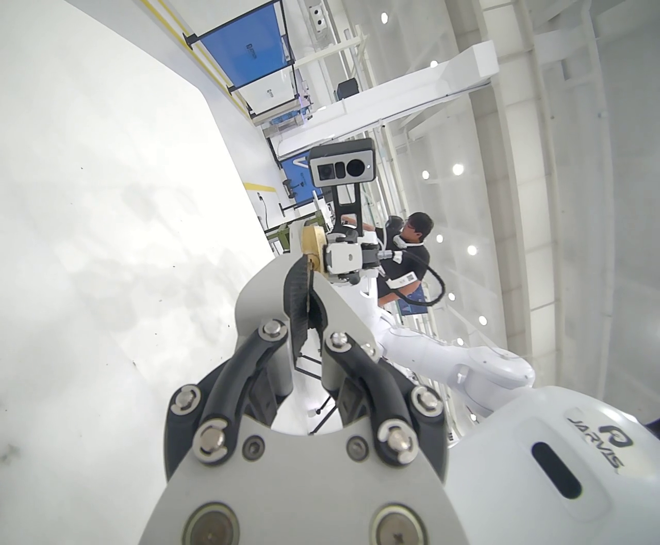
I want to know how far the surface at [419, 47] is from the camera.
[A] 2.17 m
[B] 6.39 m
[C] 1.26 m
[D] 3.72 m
D
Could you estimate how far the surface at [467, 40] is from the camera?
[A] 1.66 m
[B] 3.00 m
B
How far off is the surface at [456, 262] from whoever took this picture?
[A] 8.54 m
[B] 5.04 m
B
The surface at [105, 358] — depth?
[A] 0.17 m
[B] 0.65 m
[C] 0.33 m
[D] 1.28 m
A
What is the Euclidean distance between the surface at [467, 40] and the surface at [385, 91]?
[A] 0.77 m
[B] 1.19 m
B
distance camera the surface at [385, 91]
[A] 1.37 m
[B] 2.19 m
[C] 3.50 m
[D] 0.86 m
C
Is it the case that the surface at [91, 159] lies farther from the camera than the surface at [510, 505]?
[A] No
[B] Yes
A
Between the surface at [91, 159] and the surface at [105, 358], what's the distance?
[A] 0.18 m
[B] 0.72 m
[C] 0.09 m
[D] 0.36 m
A
